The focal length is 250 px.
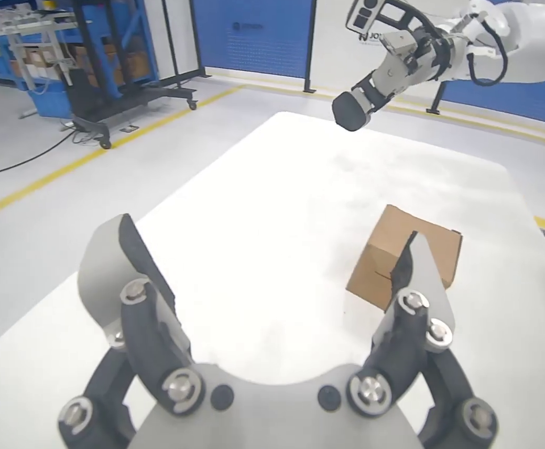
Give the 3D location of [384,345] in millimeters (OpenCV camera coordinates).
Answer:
(34, 37, 74)

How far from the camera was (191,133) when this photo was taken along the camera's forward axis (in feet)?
6.734

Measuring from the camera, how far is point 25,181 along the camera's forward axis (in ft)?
4.949

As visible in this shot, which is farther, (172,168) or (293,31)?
(293,31)

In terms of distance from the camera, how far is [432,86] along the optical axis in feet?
8.287

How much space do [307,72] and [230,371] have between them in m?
3.350

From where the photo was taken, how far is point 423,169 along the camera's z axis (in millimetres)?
521

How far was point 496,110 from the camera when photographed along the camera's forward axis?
243.0 cm

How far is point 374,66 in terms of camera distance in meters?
2.611

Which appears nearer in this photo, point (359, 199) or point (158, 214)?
point (158, 214)

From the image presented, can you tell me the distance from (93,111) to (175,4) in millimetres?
1811

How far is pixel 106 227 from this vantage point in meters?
0.096

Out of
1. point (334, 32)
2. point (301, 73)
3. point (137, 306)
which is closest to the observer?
point (137, 306)

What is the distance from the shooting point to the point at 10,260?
105.5cm

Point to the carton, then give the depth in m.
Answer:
(378, 255), 0.242 m

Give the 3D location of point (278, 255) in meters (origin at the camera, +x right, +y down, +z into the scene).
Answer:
(0.007, 0.040, 0.325)

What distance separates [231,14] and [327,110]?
1683mm

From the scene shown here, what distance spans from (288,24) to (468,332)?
11.018 feet
